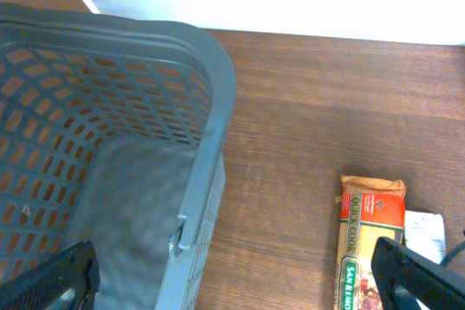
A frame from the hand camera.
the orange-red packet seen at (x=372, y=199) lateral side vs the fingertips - right
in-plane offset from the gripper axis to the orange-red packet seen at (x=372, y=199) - 7.8 inches right / 6.5 inches down
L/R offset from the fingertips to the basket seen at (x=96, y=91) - 7.1 inches left
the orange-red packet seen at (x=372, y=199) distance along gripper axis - 10.6 inches
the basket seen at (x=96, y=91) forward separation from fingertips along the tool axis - 11.3 inches
